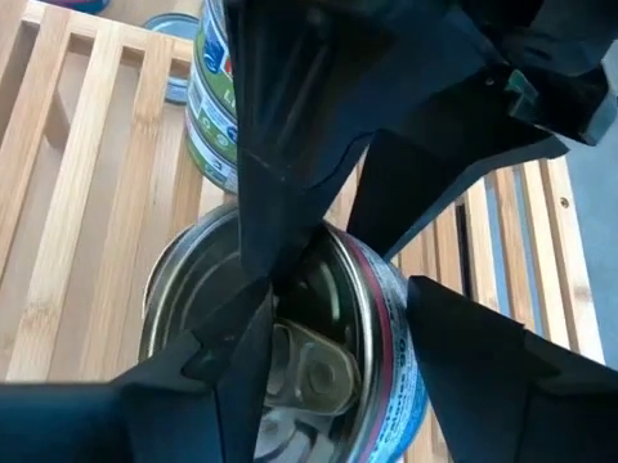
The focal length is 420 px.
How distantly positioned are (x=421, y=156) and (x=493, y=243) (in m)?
0.167

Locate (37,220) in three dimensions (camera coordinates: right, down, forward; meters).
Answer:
(-0.129, -0.005, 0.195)

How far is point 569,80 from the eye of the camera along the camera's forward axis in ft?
0.460

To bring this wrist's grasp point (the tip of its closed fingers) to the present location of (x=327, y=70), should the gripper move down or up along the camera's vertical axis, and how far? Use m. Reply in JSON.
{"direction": "up", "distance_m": 0.049}

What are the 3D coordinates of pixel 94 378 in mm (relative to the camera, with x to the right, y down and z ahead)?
(-96, 66, 184)

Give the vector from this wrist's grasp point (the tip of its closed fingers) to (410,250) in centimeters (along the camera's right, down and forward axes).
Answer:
(5.5, -0.7, 15.0)

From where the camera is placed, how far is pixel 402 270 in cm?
25.5

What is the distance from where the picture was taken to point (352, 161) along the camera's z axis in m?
0.094

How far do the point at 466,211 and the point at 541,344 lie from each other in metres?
0.222

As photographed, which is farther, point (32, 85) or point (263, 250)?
point (32, 85)

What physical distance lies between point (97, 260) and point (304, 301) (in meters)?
0.134

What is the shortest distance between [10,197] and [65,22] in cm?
10.0

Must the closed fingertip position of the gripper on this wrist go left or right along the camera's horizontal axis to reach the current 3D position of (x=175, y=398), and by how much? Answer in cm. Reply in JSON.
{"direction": "left", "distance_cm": 2.2}

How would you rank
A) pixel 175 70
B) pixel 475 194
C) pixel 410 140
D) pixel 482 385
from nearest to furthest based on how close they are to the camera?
pixel 482 385 < pixel 410 140 < pixel 175 70 < pixel 475 194

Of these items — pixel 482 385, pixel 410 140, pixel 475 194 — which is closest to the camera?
pixel 482 385

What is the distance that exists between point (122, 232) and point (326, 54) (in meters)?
0.163

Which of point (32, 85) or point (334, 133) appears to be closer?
point (334, 133)

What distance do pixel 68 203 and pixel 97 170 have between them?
2.2 cm

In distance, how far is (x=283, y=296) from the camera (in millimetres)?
115

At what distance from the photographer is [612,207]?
5.560ft

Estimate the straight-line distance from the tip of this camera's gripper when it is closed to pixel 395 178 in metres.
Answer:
0.056

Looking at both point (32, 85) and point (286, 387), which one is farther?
point (32, 85)

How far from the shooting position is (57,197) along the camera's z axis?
0.198 metres

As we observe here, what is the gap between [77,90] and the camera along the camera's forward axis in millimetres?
221

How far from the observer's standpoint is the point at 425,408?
0.112 metres

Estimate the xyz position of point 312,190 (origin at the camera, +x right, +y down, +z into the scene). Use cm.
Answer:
(0.1, -0.9, 9.7)

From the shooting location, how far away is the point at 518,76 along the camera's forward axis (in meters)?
0.133
